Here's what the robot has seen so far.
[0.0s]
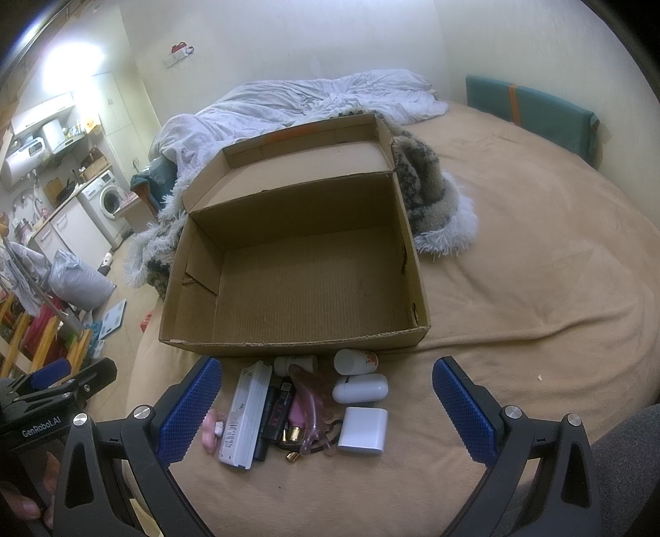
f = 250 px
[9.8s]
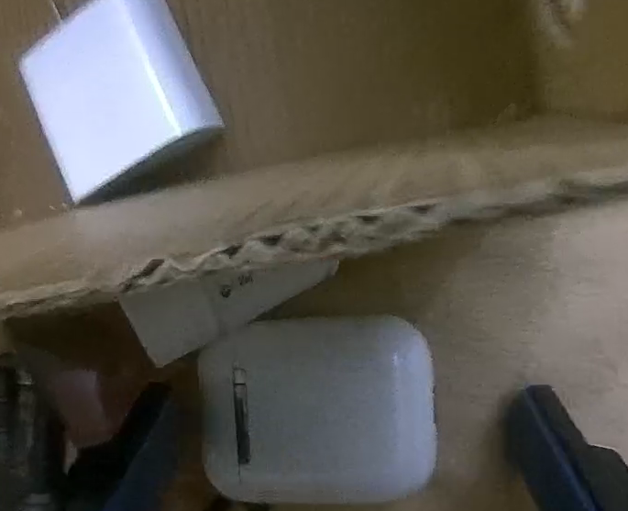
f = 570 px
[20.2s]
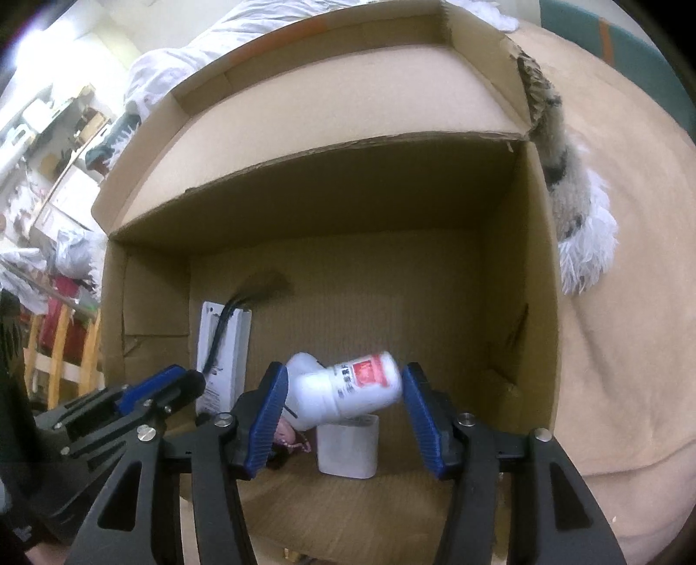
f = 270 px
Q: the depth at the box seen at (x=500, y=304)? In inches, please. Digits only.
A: 5.3
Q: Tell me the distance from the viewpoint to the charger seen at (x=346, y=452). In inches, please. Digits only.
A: 6.3
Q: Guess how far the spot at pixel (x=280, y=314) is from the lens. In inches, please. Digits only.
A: 8.2
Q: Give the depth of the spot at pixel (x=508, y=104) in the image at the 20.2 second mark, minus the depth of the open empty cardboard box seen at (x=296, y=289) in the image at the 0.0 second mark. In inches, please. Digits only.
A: -10.6
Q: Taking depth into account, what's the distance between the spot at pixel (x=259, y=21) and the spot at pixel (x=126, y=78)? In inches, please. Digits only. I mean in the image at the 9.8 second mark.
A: 1.4
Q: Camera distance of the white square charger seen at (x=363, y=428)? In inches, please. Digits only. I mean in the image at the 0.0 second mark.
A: 8.1
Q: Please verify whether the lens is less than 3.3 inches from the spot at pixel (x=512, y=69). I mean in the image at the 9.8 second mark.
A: No
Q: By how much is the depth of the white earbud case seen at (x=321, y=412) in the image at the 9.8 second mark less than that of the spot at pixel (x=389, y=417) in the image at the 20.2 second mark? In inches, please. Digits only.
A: 2.5
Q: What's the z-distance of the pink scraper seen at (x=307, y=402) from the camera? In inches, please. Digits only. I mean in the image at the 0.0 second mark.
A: 9.6
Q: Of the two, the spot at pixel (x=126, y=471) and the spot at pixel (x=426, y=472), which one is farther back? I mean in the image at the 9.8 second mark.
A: spot at pixel (x=426, y=472)
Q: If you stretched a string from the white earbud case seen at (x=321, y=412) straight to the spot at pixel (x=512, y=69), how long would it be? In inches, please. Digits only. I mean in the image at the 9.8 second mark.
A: 3.4
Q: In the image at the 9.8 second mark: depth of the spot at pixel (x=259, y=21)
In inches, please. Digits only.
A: 5.3
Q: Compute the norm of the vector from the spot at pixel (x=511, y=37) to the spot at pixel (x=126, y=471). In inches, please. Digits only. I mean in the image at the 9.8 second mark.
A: 4.8
